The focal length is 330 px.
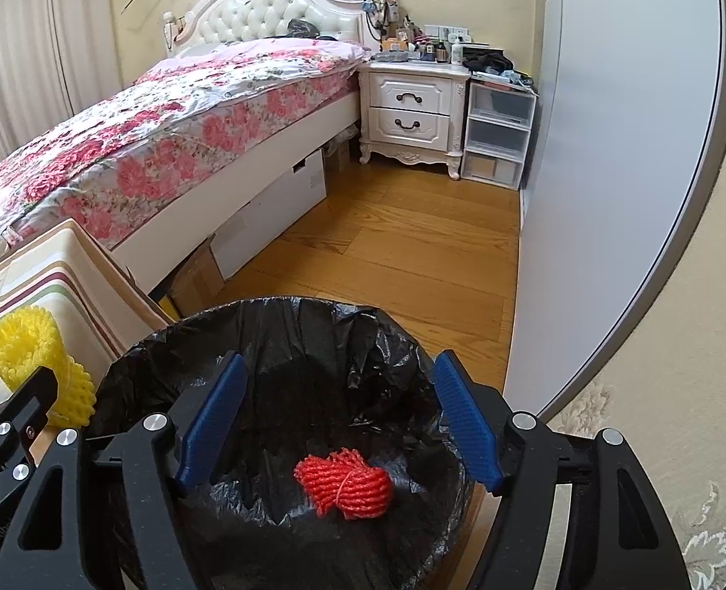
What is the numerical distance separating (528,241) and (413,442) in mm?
998

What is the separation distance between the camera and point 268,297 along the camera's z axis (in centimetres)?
28.0

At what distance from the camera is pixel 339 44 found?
121.1 centimetres

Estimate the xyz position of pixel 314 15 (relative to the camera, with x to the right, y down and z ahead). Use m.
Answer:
(-0.256, -1.642, 1.413)

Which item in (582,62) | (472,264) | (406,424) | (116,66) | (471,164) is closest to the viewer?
(406,424)

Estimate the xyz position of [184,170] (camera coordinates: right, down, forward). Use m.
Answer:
(-0.452, -0.312, 0.706)

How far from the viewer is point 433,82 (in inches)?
49.13

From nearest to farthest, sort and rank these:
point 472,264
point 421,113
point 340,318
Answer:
point 340,318
point 472,264
point 421,113

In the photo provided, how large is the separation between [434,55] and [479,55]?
0.846 feet

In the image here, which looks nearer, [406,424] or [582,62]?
[406,424]

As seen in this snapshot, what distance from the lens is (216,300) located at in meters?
1.030

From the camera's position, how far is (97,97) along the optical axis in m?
1.783

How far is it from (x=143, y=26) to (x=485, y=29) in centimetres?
290.2

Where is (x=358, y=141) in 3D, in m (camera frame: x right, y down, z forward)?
(-0.016, -0.807, 1.606)

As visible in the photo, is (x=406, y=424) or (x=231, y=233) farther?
(x=231, y=233)

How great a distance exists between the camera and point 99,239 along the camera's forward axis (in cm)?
53.5

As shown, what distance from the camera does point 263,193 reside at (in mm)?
1079

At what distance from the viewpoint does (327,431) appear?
0.271 metres

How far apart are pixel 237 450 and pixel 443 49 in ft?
5.984

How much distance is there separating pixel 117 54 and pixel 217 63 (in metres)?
1.775

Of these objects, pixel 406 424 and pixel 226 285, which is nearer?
pixel 406 424

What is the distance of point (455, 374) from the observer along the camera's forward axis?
0.099 m

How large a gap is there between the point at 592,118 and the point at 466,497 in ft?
2.105
